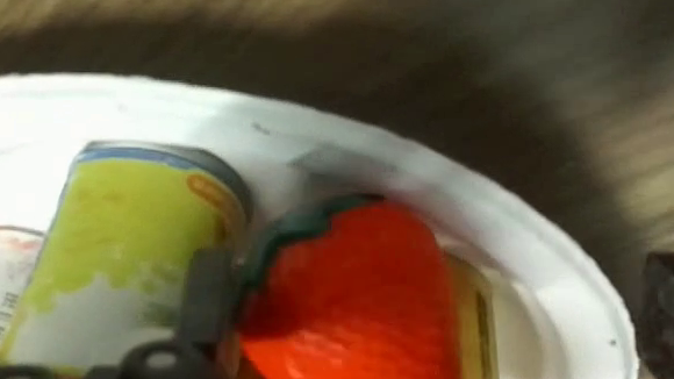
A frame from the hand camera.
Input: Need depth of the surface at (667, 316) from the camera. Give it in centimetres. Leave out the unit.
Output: 15.6
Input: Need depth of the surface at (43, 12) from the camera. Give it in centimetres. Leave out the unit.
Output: 16.7
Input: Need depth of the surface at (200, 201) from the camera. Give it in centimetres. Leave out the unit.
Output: 17.6
